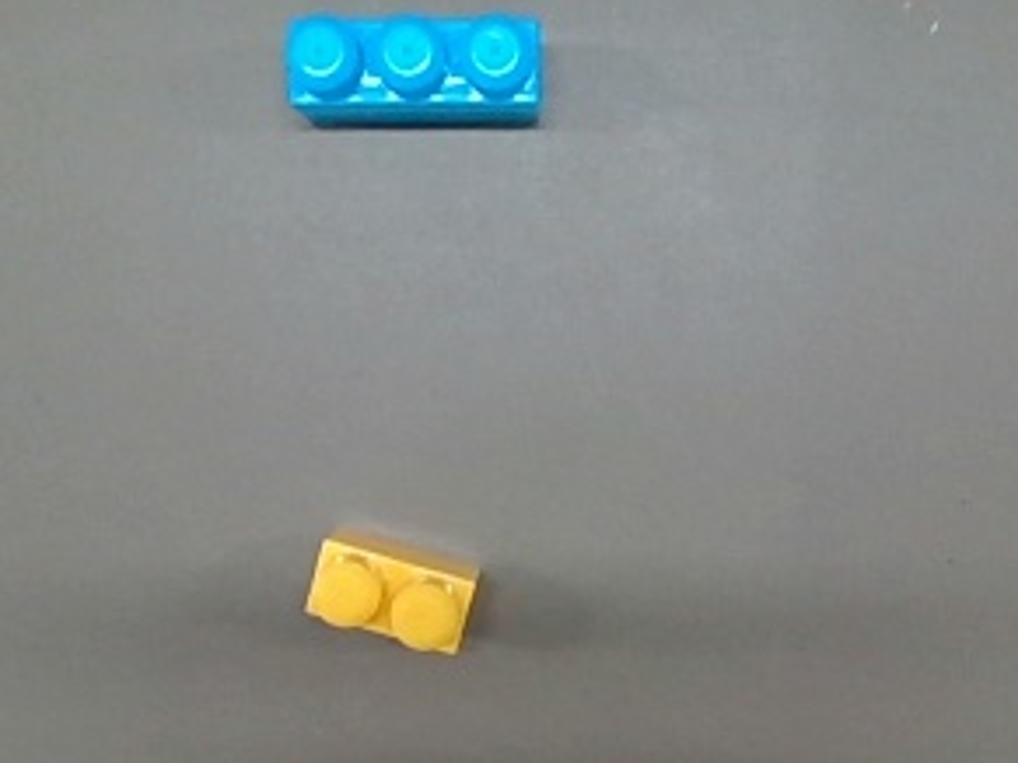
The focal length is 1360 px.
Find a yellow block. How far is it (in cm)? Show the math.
Position in the image: (386, 589)
Opposite edges: (318, 572), (466, 611)
Size in the image = √((466 - 318)² + (611 - 572)²) = 153 px
Real size ≈ 6.0 cm
Distance = focal length · real size / size in the image = 1360 · 6.0 / 153 = 53.3 cm
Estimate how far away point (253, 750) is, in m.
0.58
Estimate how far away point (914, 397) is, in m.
0.56
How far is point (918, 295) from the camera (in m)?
0.56
